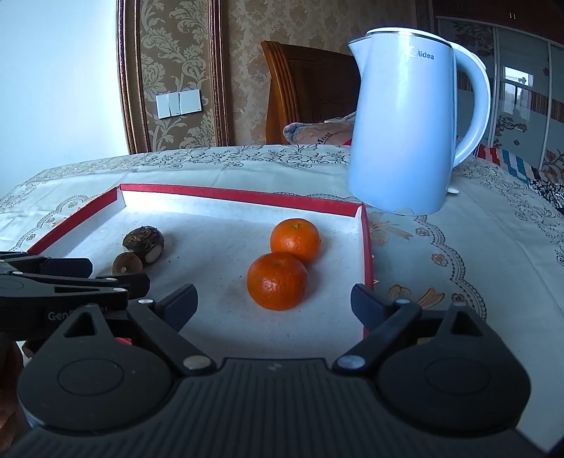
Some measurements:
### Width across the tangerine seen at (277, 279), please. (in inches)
That'd be about 1.6 in.

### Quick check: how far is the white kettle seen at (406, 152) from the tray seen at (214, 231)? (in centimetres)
Just about 23.9 cm.

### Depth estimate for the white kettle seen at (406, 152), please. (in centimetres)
The camera is 27.7 cm from the white kettle seen at (406, 152).

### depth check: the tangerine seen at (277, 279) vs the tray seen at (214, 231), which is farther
I think the tray.

